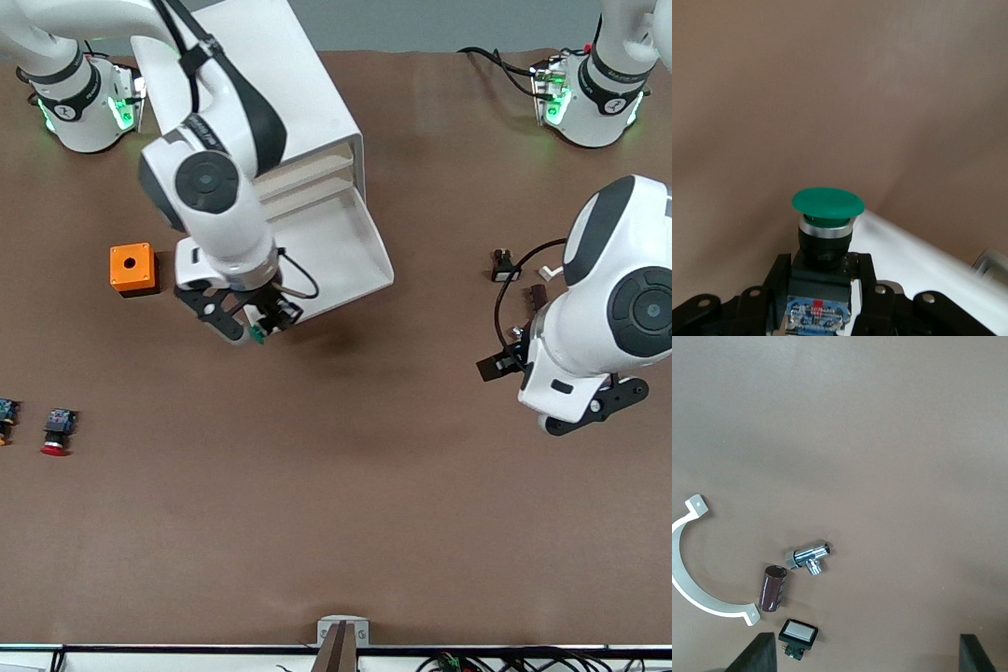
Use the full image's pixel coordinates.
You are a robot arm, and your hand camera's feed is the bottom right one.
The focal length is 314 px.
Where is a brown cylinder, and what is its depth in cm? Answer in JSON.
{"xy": [771, 589], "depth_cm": 42.7}
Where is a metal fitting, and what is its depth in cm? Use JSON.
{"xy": [812, 557], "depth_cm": 41.2}
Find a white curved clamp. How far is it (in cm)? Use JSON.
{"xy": [674, 561], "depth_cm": 44.3}
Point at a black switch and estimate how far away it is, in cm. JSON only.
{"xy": [799, 635], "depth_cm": 45.3}
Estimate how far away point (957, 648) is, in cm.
46.5
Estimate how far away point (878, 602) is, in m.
0.449
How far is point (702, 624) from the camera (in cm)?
49.5
